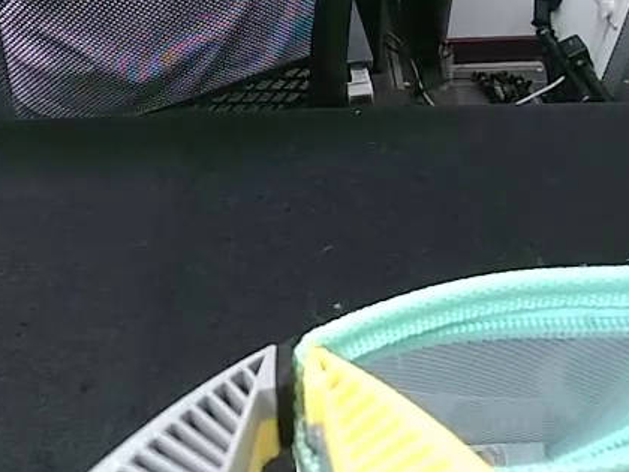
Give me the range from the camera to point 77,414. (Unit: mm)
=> 349 mm
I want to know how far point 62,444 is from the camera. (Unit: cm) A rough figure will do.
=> 34 cm
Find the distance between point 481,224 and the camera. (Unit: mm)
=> 408 mm
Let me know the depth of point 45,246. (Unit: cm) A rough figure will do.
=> 42 cm
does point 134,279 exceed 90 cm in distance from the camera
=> no
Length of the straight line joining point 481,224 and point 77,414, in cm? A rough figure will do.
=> 25 cm
